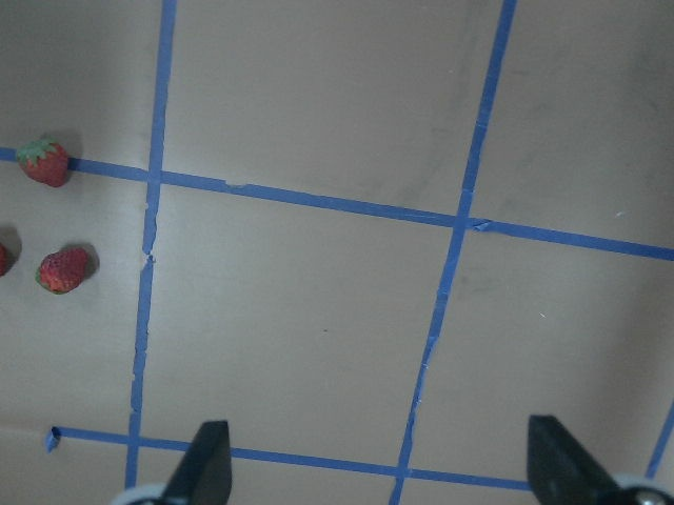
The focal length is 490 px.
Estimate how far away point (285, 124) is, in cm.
37.0
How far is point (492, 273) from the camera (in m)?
0.406
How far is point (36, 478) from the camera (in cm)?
43.8
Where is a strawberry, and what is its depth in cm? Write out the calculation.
Pixel: (43, 158)
Edge pixels: (34, 142), (58, 185)
Size in the image = √((58 − 34)² + (185 − 142)²) = 49 px
True size ≈ 3.3 cm
Distance from the camera = focal length × true size ÷ size in the image = 490 × 3.3 ÷ 49 = 33.0 cm
